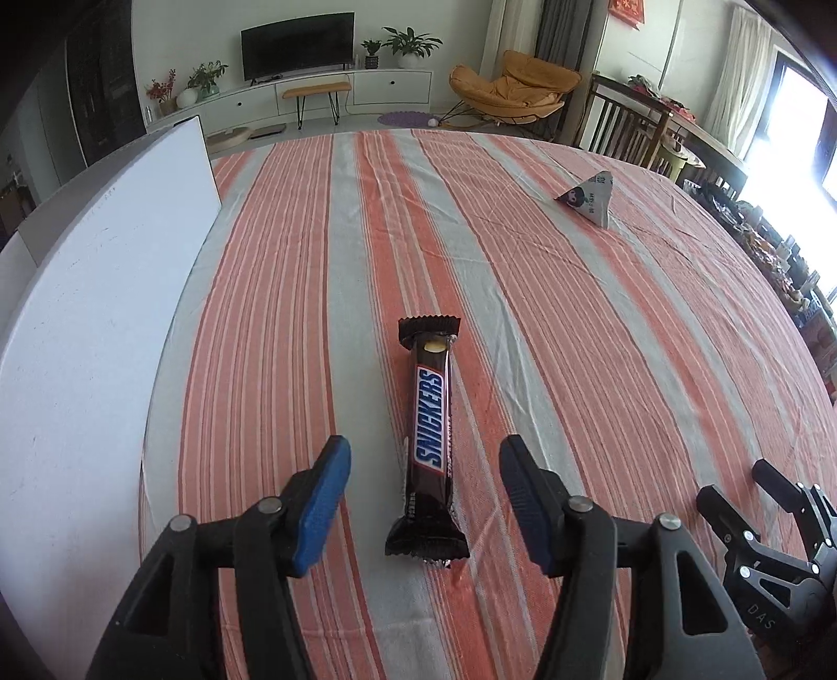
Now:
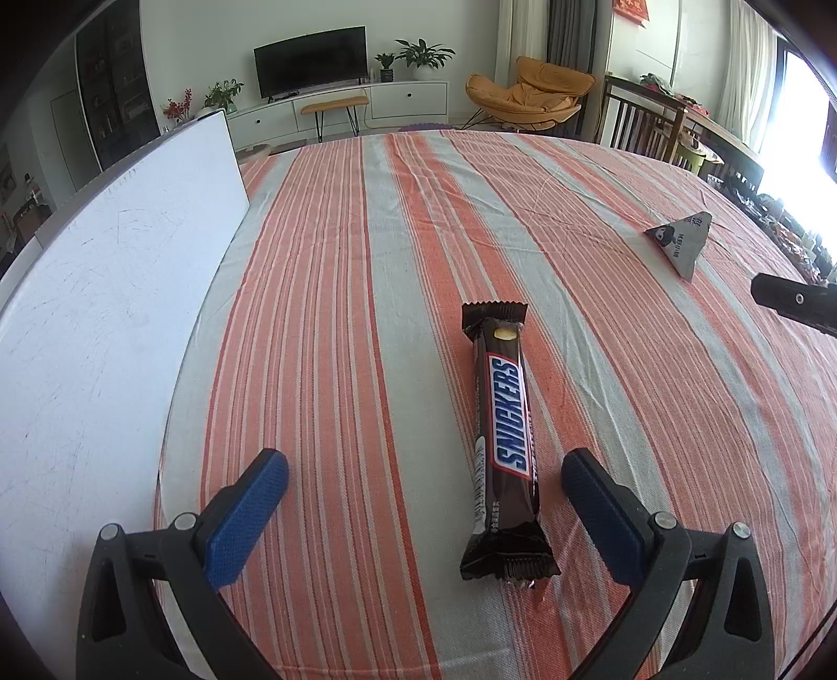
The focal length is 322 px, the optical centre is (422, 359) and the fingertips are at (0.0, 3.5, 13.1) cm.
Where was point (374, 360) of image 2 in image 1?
[324, 368]
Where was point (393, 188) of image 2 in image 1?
[356, 193]
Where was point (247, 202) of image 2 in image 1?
[219, 202]
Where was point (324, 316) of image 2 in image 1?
[283, 325]
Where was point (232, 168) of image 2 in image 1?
[204, 172]
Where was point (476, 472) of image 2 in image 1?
[403, 466]
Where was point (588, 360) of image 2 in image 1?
[518, 369]
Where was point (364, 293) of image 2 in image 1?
[319, 303]
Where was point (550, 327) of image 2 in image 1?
[484, 336]
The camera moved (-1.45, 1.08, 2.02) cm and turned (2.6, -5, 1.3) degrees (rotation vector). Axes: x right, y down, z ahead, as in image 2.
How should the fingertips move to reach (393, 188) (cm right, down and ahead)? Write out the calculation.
In image 1: (356, 193)
Lens distortion: large, but it mostly cancels out here
Corrected for the turn = (356, 193) rotated by (-2.6, 5, -1.3) degrees = (383, 214)
Shift in y = 214 - 188 = 26 px
Pixels from centre = 214 - 359 = -145 px
Depth = (focal length * move down - pixels from centre * move ahead) / shift = (322 * 1.08 - (-145) * 2.02) / 26 = (347.76 - (-292.9)) / 26 = 640.66 / 26 = 24.6 cm
Right of the camera ≈ -2.5 cm
Down from the camera ≈ -14.6 cm
Offset = (right, down, depth) - fingertips = (-2.5, -14.6, 24.6) - (0.0, 3.5, 13.1) = (-2.5, -18.1, 11.5) cm
Between the fingers? no
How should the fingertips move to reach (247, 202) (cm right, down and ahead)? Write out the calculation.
In image 1: (219, 202)
Lens distortion: too large to triangulate
Depth ≈ 23.4 cm
Right of the camera ≈ -15.8 cm
Down from the camera ≈ -14.2 cm
Offset = (right, down, depth) - fingertips = (-15.8, -14.2, 23.4) - (0.0, 3.5, 13.1) = (-15.8, -17.7, 10.3) cm
Between the fingers? no
